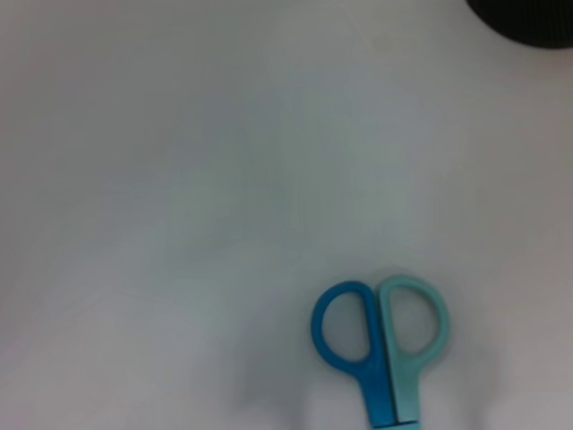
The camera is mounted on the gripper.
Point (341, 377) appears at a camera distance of 0.211m.
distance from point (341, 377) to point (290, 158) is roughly 0.090m
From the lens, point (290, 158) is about 0.226m away.
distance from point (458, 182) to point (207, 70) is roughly 0.116m
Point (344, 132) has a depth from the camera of 0.228m.
